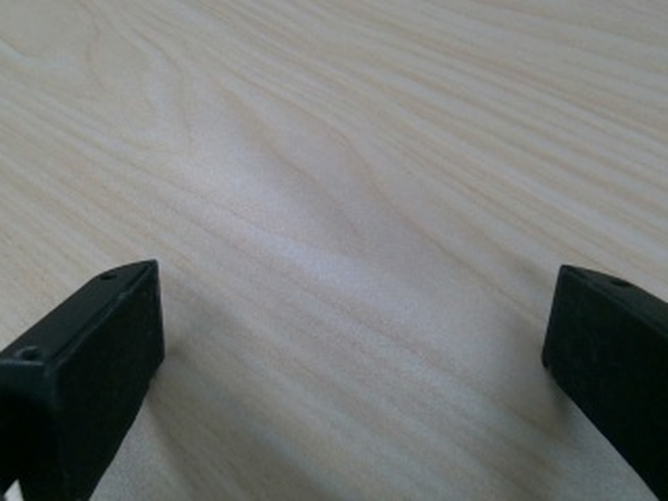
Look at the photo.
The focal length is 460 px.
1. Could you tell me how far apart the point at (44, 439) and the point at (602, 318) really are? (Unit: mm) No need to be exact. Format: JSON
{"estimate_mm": 83}
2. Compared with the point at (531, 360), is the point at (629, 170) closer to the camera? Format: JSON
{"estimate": false}
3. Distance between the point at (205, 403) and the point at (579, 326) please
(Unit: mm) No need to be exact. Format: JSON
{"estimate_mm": 75}
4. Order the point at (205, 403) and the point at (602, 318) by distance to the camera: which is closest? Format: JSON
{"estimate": "point at (602, 318)"}
